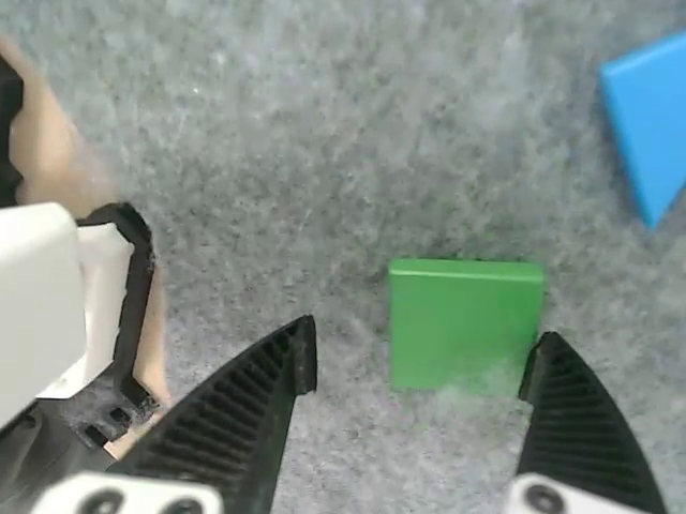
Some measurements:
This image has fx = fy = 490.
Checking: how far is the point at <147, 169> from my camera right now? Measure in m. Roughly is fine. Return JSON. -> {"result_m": 0.13}
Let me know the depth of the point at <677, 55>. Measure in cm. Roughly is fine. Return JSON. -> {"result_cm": 9}
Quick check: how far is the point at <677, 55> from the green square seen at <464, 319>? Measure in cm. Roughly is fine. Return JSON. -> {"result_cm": 7}
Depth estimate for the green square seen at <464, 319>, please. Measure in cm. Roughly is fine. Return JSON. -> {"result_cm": 12}
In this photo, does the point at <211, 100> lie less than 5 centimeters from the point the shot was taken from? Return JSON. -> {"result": false}
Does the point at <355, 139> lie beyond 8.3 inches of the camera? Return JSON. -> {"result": false}
